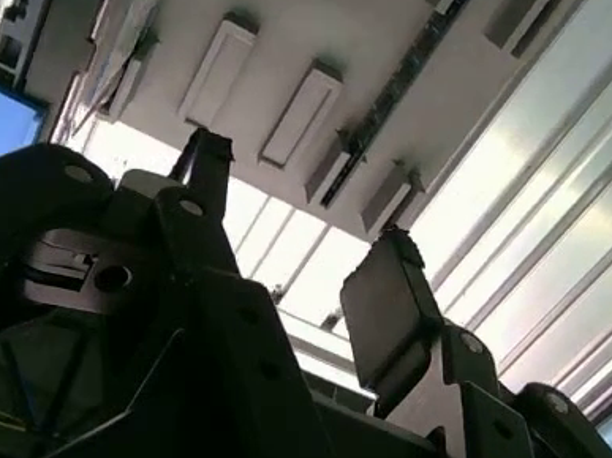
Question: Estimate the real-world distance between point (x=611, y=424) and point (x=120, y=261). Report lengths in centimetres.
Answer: About 40.7 centimetres.

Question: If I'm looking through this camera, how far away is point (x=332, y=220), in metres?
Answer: About 0.356 metres.

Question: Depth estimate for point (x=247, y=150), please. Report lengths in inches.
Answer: About 13.0 inches.

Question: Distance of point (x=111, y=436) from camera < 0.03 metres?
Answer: No.

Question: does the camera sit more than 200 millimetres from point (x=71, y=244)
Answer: No.

